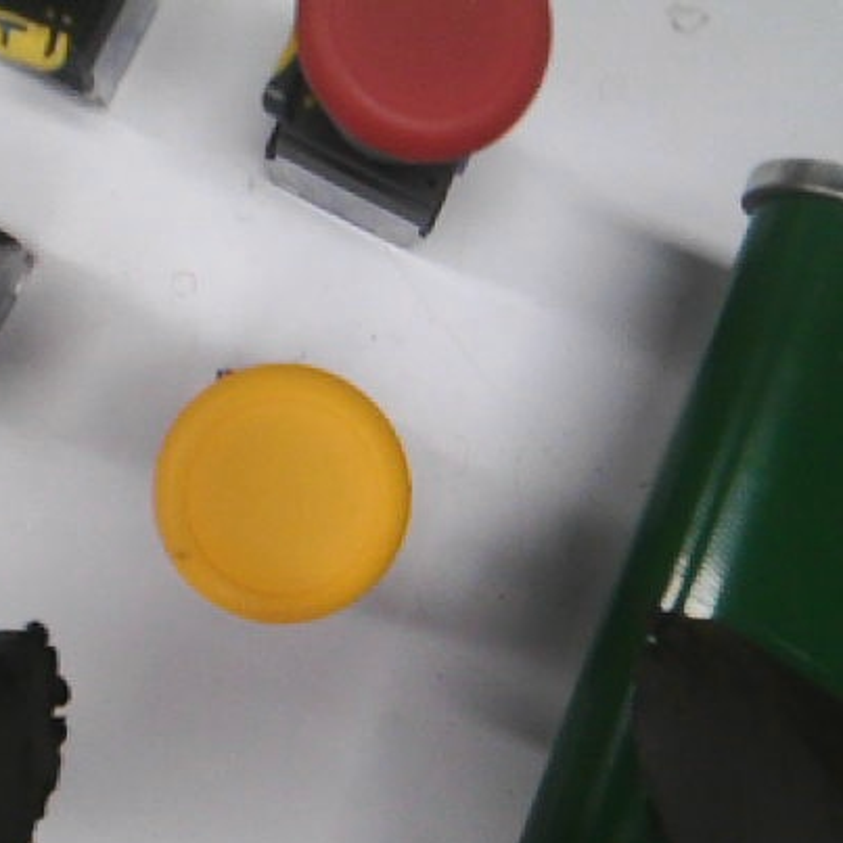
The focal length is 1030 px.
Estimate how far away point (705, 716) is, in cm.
10.1
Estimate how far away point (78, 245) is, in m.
0.220
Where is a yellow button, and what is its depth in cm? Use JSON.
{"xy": [283, 480], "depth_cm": 15.1}
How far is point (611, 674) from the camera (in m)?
0.169
